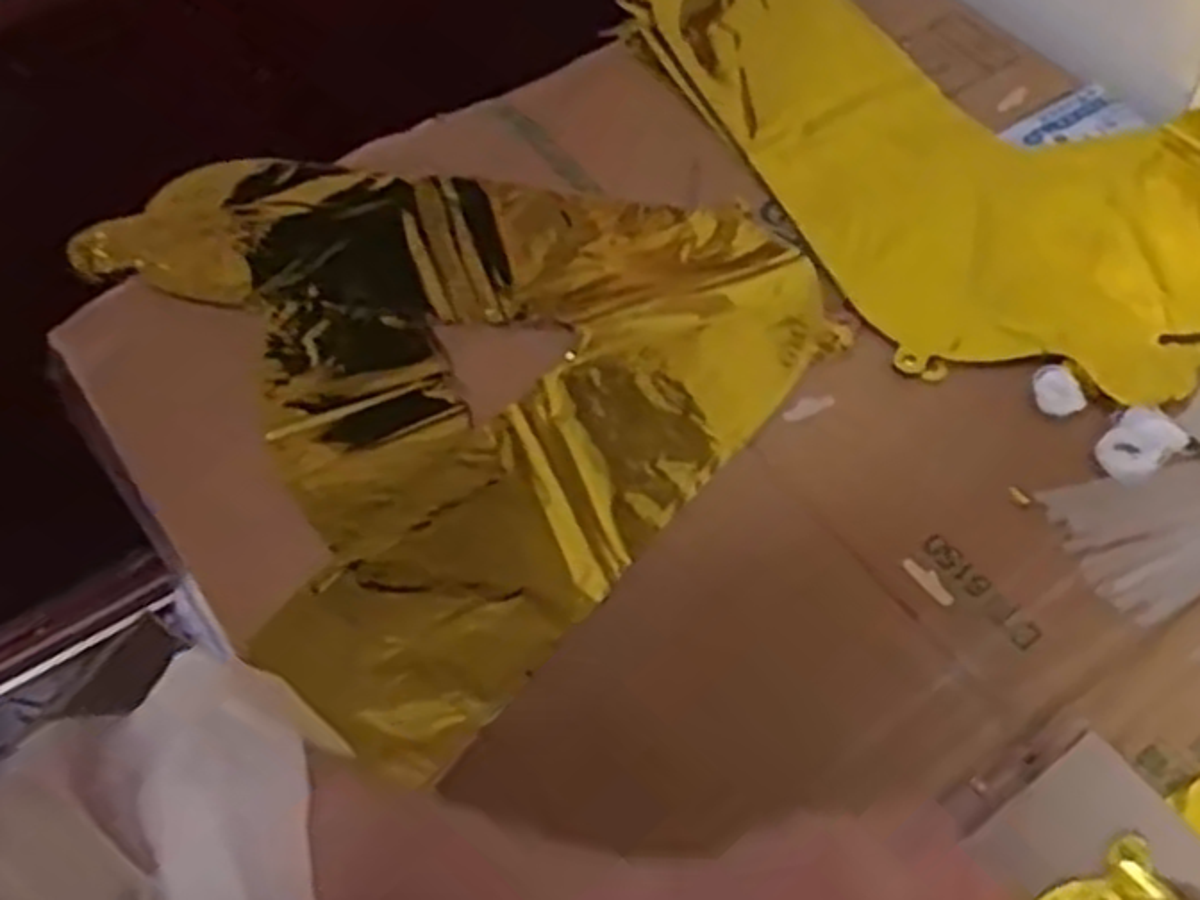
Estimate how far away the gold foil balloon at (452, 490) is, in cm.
61.7
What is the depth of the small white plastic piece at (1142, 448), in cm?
54.3
